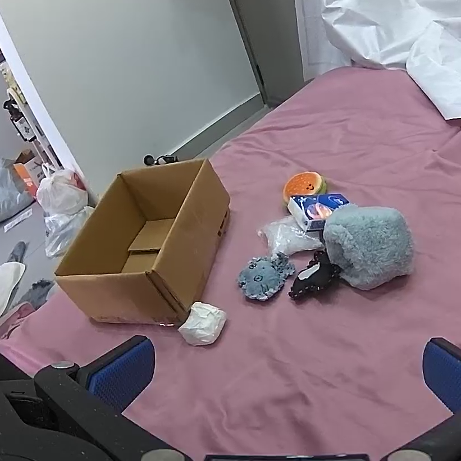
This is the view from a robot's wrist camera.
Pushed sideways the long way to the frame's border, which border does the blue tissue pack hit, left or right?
Left.
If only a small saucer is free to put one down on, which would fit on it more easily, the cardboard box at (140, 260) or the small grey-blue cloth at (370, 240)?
The small grey-blue cloth.
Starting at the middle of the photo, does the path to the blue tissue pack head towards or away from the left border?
Away from.
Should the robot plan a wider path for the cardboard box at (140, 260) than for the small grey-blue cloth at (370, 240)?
Yes.
